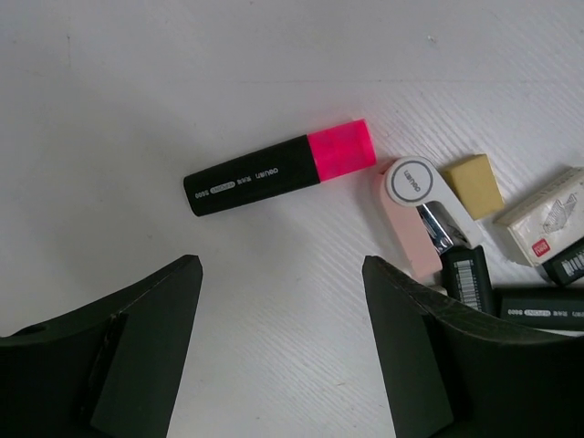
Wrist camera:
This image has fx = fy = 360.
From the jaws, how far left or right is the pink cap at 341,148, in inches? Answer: Something like 1.2 inches right.
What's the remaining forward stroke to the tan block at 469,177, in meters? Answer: 0.058 meters or so.
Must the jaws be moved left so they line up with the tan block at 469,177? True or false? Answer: false
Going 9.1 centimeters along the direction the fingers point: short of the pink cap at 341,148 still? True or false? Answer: false
